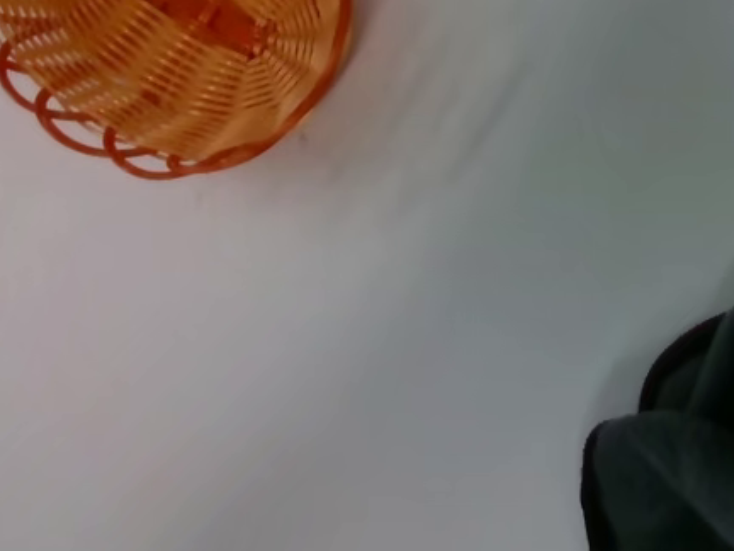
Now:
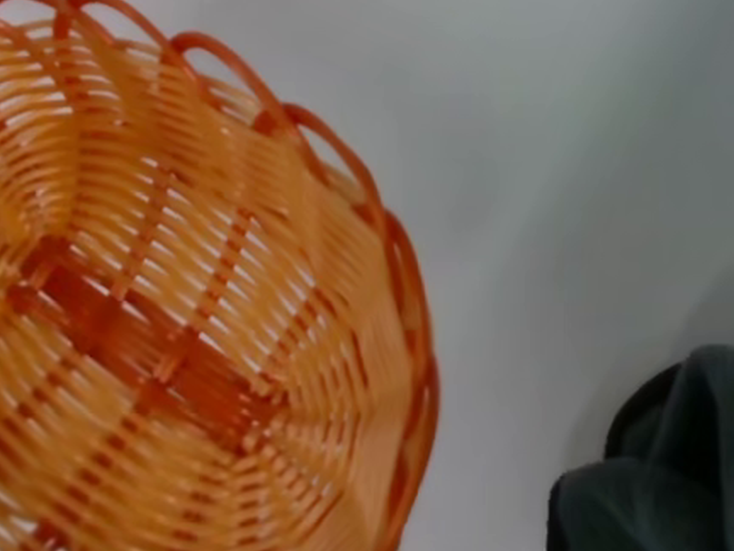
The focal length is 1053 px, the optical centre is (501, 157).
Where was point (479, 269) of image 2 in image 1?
[514, 214]
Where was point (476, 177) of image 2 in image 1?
[513, 120]
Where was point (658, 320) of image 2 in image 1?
[696, 271]
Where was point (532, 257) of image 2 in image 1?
[569, 204]
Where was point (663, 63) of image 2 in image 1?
[711, 7]
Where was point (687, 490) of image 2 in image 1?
out of view
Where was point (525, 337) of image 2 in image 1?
[559, 285]
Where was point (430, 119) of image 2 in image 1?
[466, 59]
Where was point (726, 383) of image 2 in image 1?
out of view
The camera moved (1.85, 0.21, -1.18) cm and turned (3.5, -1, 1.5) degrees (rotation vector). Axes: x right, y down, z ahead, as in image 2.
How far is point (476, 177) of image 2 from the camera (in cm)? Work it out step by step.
Match in image 1: (513, 120)
Lens distortion: small
With the camera's turn undone = (513, 120) rotated by (-3.5, 1, -1.5) degrees = (531, 184)
Shift in x = 531 - 476 = 55 px
Pixels from centre = 531 - 501 = 30 px
Depth = (focal length · move right - pixels from centre · move ahead) / shift = (1053 · 1.85 - 30 · (-1.18)) / 55 = (1948.05 - (-35.4)) / 55 = 1983.45 / 55 = 36.1 cm
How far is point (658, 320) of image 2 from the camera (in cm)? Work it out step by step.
Match in image 1: (696, 271)
Lens distortion: small
With the camera's turn undone = (696, 271) rotated by (-3.5, 1, -1.5) degrees = (721, 332)
Shift in x = 721 - 658 = 63 px
Pixels from centre = 721 - 501 = 220 px
Depth = (focal length · move right - pixels from centre · move ahead) / shift = (1053 · 1.85 - 220 · (-1.18)) / 63 = (1948.05 - (-259.6)) / 63 = 2207.65 / 63 = 35.0 cm
